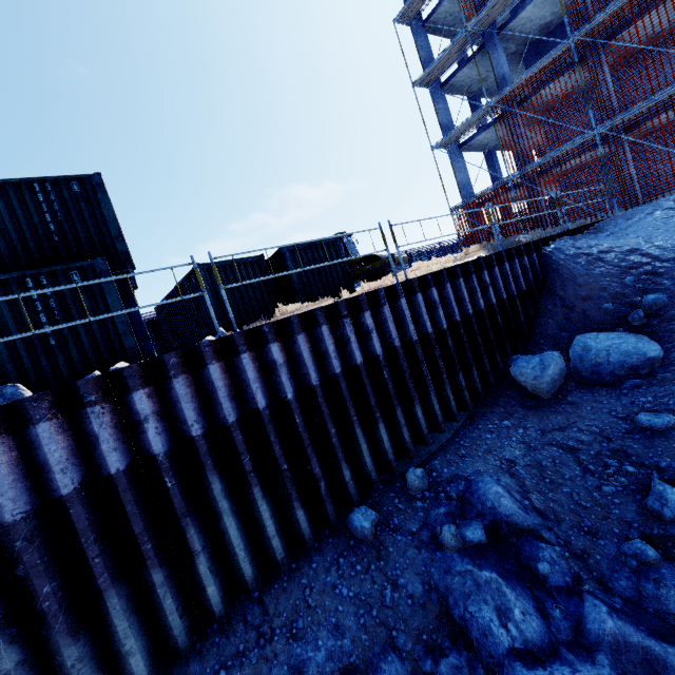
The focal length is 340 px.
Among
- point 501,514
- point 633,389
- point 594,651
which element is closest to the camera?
point 594,651

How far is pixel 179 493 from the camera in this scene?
457 cm

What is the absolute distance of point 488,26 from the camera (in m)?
18.1

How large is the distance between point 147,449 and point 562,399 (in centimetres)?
764

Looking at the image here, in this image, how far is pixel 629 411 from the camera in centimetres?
605

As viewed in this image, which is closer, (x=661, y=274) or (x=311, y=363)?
(x=311, y=363)

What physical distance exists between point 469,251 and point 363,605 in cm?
1108

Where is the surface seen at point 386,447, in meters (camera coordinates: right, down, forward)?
(0.93, 2.09, 6.41)

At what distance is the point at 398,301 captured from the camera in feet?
23.0

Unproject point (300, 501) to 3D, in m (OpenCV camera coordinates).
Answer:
(-0.60, 2.64, 5.43)

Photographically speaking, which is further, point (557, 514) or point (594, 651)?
point (557, 514)

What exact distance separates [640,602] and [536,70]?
20.5 meters

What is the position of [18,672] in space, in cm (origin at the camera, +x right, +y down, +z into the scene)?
(-343, 360, 363)

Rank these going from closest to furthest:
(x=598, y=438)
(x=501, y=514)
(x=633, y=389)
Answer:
(x=501, y=514) < (x=598, y=438) < (x=633, y=389)

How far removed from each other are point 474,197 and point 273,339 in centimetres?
1949

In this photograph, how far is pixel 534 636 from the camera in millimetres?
3963

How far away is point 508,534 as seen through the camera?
491 centimetres

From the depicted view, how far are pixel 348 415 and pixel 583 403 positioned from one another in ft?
15.5

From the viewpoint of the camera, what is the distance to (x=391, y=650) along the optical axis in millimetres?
4172

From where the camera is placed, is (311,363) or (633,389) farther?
(633,389)

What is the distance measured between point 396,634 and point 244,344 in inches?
172

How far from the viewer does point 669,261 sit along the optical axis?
866 cm

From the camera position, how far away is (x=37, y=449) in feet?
12.9
